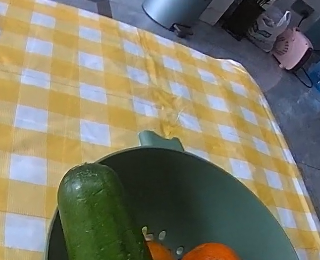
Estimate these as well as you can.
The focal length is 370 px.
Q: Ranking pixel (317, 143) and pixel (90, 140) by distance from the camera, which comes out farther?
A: pixel (317, 143)
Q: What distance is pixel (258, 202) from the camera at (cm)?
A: 27.5 cm
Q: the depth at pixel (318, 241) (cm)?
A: 43.9 cm
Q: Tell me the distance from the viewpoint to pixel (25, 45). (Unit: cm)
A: 38.2 cm
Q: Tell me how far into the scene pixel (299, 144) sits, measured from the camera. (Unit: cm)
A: 160.1 cm
